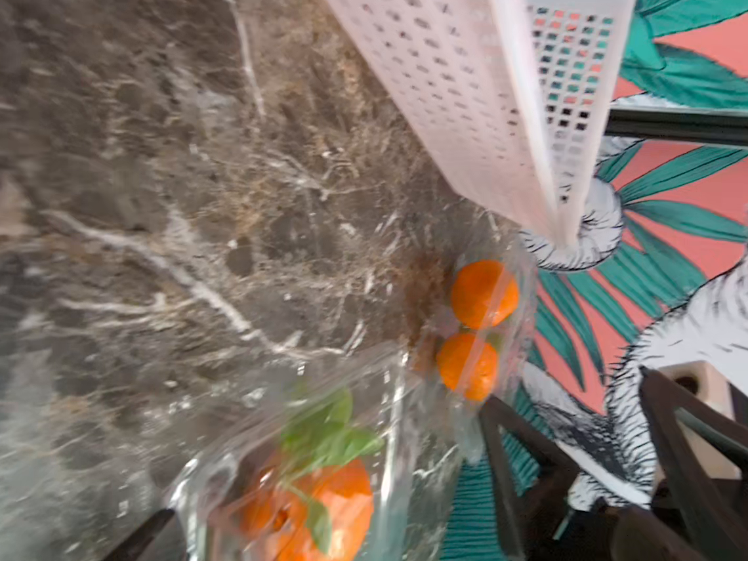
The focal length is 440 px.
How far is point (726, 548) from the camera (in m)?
0.14
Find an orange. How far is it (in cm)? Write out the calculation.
Pixel: (474, 287)
Edges: (451, 302), (517, 285)
Size in pixels = √((517 - 451)² + (302 - 285)²) = 68 px
Real size ≈ 6.1 cm
Distance from the camera = focal length × real size / size in pixels = 440 × 6.1 / 68 = 39.5 cm
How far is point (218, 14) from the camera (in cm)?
15.8
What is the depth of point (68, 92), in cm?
12.4
